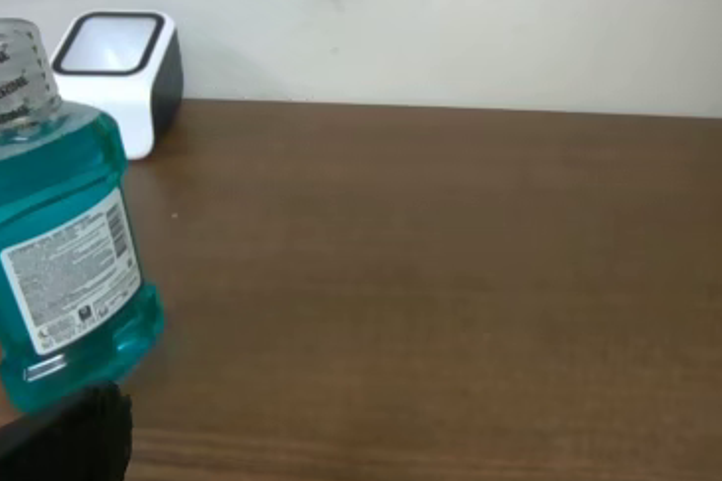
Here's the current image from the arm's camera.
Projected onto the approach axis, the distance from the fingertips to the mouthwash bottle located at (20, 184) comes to 15 cm.
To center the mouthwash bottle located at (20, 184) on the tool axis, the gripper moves 16 cm to the left and 3 cm down.
